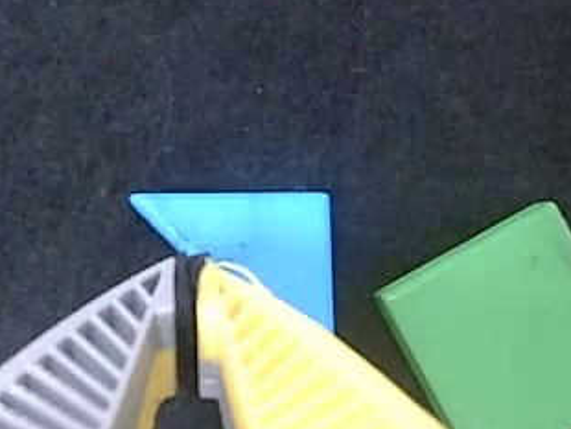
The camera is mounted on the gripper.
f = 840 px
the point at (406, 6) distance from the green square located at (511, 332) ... 0.06 meters
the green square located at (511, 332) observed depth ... 0.15 meters
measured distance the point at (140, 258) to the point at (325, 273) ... 0.03 meters
